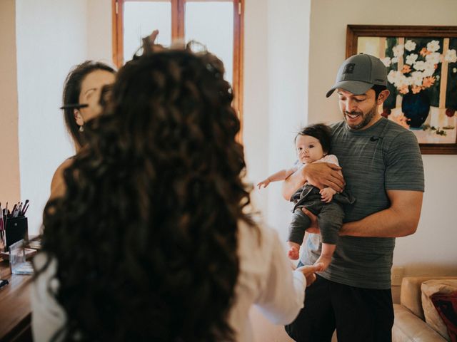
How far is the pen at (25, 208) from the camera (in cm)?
182.4
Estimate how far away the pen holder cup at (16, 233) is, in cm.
173.0
